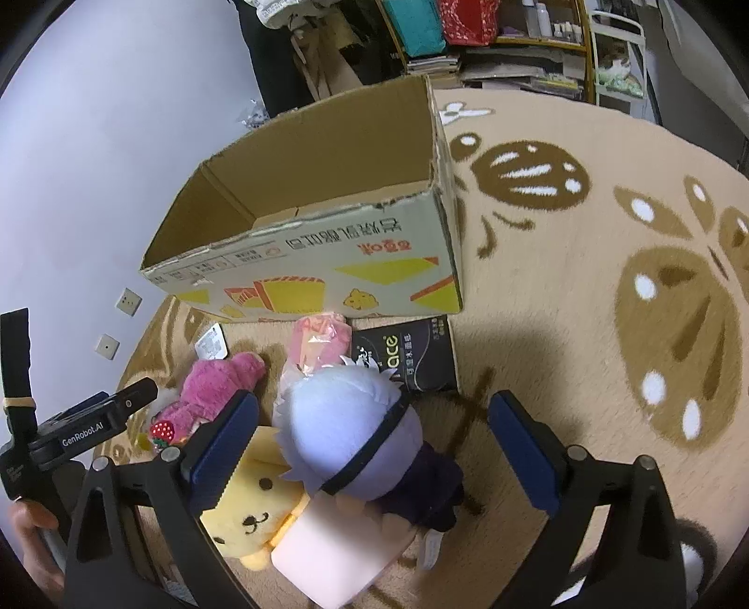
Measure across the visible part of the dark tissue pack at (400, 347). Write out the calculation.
Real size ≈ 3.9 cm
Edge pixels: (397, 324), (407, 387)
Size in the image = √((407 - 397)² + (387 - 324)²) = 64 px
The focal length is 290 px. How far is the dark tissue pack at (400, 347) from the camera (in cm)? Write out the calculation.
Depth = focal length · real size / size in the image = 290 · 3.9 / 64 = 17.7 cm
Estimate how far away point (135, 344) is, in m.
0.874
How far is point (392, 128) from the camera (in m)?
0.203
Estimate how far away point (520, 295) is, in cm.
17.9
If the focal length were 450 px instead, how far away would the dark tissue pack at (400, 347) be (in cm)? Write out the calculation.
Depth = focal length · real size / size in the image = 450 · 3.9 / 64 = 27.4 cm
